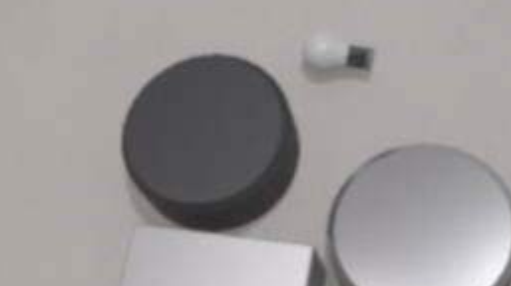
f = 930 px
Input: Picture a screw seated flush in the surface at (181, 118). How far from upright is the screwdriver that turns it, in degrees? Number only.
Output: 0
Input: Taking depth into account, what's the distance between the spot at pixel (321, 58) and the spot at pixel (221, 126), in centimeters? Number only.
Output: 6.4
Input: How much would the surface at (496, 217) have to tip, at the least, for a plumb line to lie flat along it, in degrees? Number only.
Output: 90
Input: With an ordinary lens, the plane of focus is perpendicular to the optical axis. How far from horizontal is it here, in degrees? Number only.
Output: 27
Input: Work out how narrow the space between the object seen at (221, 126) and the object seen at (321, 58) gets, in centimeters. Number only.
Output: 2.1
